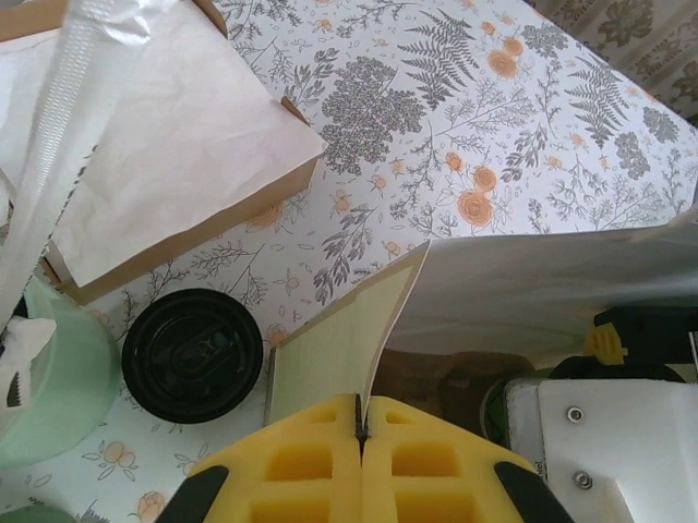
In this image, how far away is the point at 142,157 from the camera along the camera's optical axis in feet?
1.013

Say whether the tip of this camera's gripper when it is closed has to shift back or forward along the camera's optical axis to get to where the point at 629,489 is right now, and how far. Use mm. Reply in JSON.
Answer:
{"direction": "forward", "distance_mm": 35}

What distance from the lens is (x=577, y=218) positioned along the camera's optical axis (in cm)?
47.7

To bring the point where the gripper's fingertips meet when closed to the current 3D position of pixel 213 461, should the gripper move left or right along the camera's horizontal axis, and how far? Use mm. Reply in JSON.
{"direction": "left", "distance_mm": 24}

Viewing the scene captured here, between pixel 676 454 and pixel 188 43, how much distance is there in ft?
1.351

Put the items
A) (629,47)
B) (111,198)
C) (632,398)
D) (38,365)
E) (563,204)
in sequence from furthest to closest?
(629,47)
(563,204)
(111,198)
(38,365)
(632,398)

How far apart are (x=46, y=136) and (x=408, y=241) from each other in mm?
345

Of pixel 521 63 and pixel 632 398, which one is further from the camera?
pixel 521 63

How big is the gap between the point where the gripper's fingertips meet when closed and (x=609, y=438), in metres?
0.092

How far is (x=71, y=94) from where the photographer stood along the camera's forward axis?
0.223ft

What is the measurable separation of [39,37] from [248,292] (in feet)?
0.823

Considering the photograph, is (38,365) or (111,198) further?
(111,198)

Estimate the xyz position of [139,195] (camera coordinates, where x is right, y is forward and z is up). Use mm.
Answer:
(-149, 294, 46)

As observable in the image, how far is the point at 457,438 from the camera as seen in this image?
0.071m

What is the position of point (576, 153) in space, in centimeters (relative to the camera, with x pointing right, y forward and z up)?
(27.1, 51.2, 13.2)

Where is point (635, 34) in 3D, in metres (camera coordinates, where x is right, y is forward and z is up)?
(0.407, 0.605, 0.328)

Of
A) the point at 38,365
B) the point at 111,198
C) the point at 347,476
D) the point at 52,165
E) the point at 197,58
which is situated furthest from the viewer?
the point at 197,58

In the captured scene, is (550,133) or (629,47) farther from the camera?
(629,47)

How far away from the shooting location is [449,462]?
0.227 ft

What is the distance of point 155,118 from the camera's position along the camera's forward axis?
1.065 feet

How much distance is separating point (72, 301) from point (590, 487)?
276 millimetres

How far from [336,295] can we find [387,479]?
30.5 cm

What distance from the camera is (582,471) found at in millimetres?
135

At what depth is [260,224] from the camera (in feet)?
1.205

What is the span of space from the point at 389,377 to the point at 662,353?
186mm

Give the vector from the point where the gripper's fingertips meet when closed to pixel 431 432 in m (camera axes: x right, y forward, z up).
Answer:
(0.012, -0.020, 0.005)

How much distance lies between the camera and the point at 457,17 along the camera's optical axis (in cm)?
53.0
